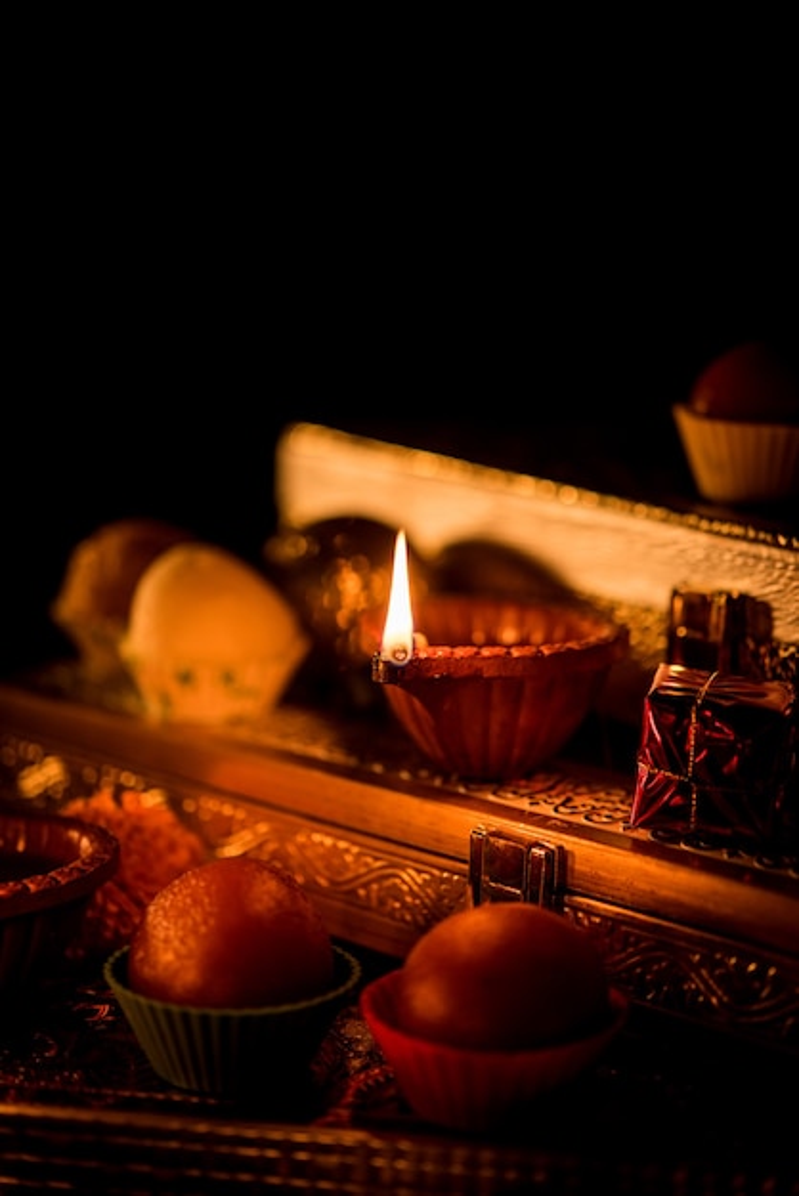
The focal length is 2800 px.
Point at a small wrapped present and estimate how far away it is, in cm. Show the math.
Pixel: (719, 631)
Opposite edges: (669, 618), (771, 644)
Apparent span = √((771 − 669)² + (644 − 618)²) = 105 px
Actual span ≈ 2.6 cm
Distance from the camera = focal length × actual span ÷ apparent span = 2800 × 2.6 ÷ 105 = 69.3 cm
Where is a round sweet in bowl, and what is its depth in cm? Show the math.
Pixel: (492, 1015)
Opposite edges: (388, 1063), (601, 965)
Apparent span = √((601 − 388)² + (1063 − 965)²) = 234 px
Actual span ≈ 5.0 cm
Distance from the camera = focal length × actual span ÷ apparent span = 2800 × 5.0 ÷ 234 = 59.8 cm
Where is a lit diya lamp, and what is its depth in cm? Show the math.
Pixel: (492, 675)
Opposite edges: (373, 662), (601, 688)
Apparent span = √((601 − 373)² + (688 − 662)²) = 229 px
Actual span ≈ 5.7 cm
Distance from the camera = focal length × actual span ÷ apparent span = 2800 × 5.7 ÷ 229 = 69.7 cm
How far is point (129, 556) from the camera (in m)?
0.812
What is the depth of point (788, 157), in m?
0.931
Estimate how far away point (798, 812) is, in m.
0.645
